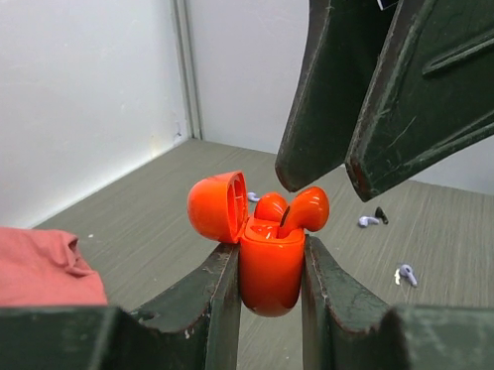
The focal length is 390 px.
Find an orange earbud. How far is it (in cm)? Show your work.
Position in the image: (308, 212)
Edge pixels: (282, 215), (328, 206)
Apparent size = √((328 − 282)² + (215 − 206)²) = 47 px
Actual size ≈ 1.5 cm
Distance = focal length × actual size / apparent size = 390 × 1.5 / 47 = 12.4 cm
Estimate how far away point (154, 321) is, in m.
0.069
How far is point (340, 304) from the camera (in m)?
0.083
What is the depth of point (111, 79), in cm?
73.6
